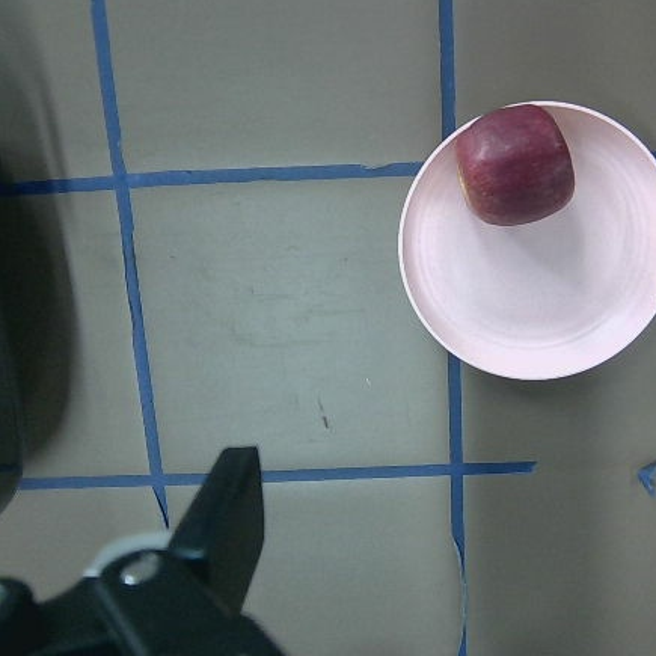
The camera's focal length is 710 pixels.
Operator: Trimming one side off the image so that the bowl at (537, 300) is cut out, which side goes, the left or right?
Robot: Right
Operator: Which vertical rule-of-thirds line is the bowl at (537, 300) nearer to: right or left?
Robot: Right
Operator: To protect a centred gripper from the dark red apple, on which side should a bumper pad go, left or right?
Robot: Right
